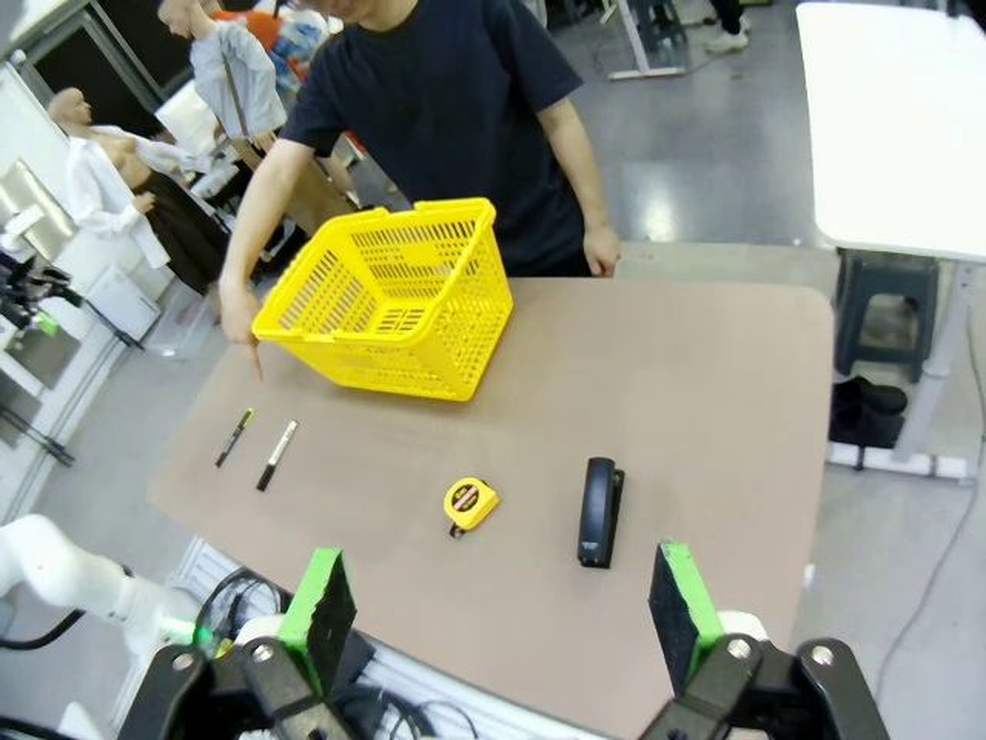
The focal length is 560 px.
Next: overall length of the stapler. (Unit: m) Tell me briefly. About 0.120 meters, I think.
